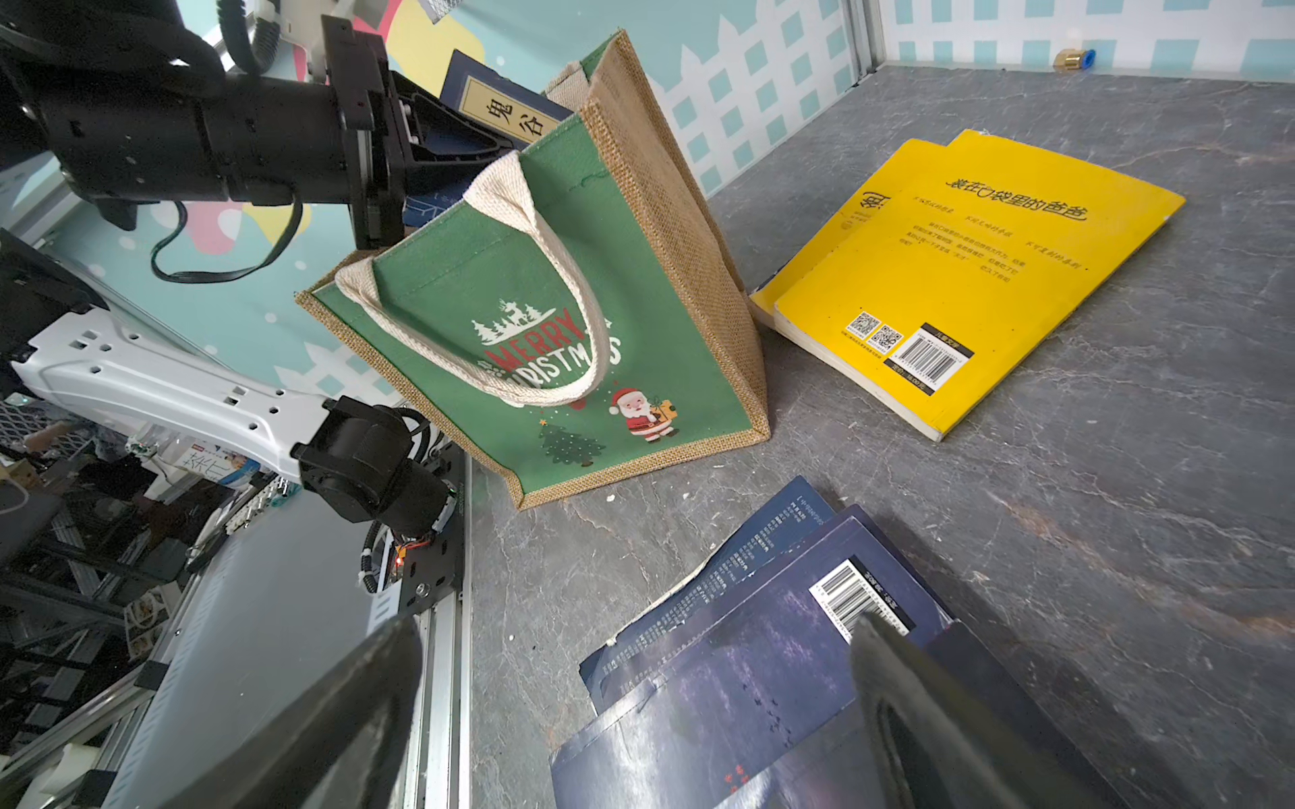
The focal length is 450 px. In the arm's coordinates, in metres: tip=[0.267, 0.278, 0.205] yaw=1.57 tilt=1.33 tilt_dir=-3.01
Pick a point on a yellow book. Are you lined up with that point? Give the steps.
Yellow book: pixel (928, 305)
Where the gripper would land if it went straight down: (808, 780)
Error right in the picture ≈ 0.141 m
Error up in the picture ≈ 0.228 m
Picture right, in the arm's axes = (cos(yaw), sin(yaw)) = (cos(1.57), sin(1.57)) = (0.001, 1.000)
Picture up, in the arm's axes = (-sin(yaw), cos(yaw)) = (-1.000, 0.001)
Move = error right × picture right + error up × picture up = 0.141 × (0.001, 1.000) + 0.228 × (-1.000, 0.001) = (-0.228, 0.141) m
New position = tip + move = (0.267, 0.278) + (-0.228, 0.141) = (0.039, 0.419) m
Distance to move = √((-0.228)² + 0.141²) = 0.268 m
Lined up (within 0.02 m)? 0.268 ≥ 0.02, so no
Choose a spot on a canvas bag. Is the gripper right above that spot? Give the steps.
Canvas bag: pixel (550, 318)
Where the gripper would land if it went straight down: (808, 780)
Error right in the picture ≈ -0.085 m
Error up in the picture ≈ 0.215 m
Picture right, in the arm's axes = (cos(yaw), sin(yaw)) = (cos(1.57), sin(1.57)) = (0.001, 1.000)
Picture up, in the arm's axes = (-sin(yaw), cos(yaw)) = (-1.000, 0.001)
Move = error right × picture right + error up × picture up = -0.085 × (0.001, 1.000) + 0.215 × (-1.000, 0.001) = (-0.215, -0.085) m
New position = tip + move = (0.267, 0.278) + (-0.215, -0.085) = (0.052, 0.193) m
Distance to move = √((-0.215)² + (-0.085)²) = 0.231 m
Lined up (within 0.02 m)? 0.231 ≥ 0.02, so no
